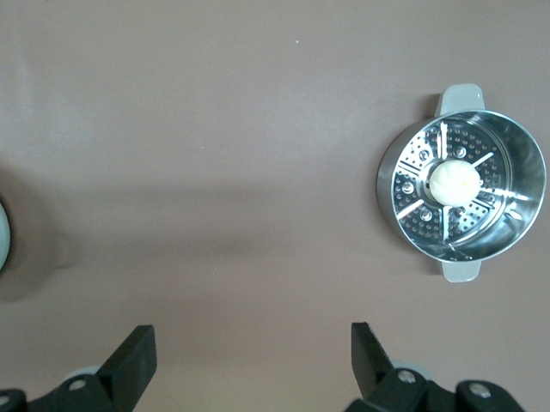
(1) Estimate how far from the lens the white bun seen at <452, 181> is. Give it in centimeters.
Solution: 54.3
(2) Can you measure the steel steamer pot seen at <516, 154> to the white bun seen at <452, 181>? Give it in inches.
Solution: 4.6
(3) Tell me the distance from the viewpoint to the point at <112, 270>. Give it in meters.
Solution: 0.605
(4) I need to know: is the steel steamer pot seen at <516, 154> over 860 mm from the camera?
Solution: No
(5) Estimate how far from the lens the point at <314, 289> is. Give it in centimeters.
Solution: 61.0
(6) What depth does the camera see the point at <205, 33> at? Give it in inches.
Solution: 21.1
